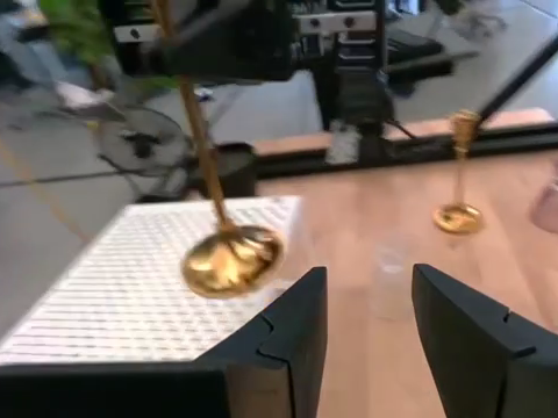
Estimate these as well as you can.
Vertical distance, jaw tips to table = 28.1 cm
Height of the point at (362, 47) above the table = 30.3 cm
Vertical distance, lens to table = 36.3 cm
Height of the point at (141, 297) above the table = 13.6 cm
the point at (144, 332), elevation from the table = 13.7 cm
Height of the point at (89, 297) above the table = 13.6 cm
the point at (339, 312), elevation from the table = 0.0 cm
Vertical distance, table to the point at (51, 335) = 13.7 cm
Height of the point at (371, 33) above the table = 31.2 cm
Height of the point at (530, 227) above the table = 0.0 cm
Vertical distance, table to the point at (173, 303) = 13.7 cm
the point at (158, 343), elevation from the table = 13.7 cm
